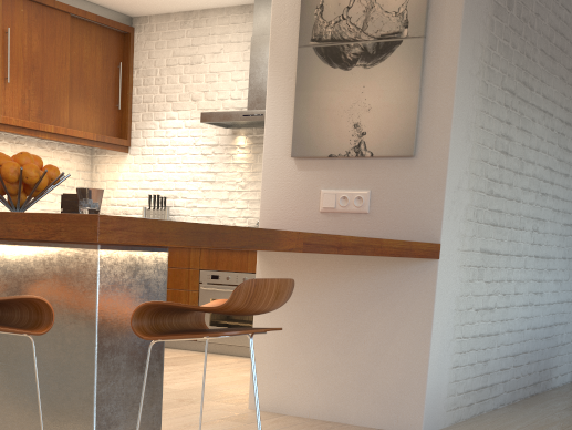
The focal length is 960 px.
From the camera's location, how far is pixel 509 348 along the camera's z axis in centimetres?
583

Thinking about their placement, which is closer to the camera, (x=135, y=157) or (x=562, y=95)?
(x=562, y=95)

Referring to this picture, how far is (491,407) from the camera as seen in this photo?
5.62m

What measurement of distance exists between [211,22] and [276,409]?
4.50 metres

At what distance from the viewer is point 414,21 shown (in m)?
4.83

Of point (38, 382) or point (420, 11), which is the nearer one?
point (38, 382)

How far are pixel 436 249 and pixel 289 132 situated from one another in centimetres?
101

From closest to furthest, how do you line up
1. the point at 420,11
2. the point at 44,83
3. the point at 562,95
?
the point at 420,11 → the point at 562,95 → the point at 44,83

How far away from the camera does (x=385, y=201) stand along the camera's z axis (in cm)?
486

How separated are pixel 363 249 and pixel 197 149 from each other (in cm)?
493

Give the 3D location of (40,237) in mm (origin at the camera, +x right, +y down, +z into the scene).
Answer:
(-663, 56, 2626)

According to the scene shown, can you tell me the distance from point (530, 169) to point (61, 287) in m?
3.51

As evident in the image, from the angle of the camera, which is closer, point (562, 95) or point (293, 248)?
point (293, 248)

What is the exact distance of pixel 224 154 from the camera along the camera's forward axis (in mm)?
8586

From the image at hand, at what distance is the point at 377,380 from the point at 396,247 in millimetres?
870

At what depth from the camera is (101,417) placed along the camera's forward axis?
3049mm

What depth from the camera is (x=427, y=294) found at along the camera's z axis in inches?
186

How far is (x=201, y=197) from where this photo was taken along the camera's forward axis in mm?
8671

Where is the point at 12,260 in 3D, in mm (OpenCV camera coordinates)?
(-910, 143, 3219)

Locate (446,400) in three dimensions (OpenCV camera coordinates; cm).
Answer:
(82, 93, 494)

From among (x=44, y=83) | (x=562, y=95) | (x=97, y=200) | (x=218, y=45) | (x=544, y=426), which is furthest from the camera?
(x=218, y=45)

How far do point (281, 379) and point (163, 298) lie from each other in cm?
187

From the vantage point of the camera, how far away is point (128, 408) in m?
3.18
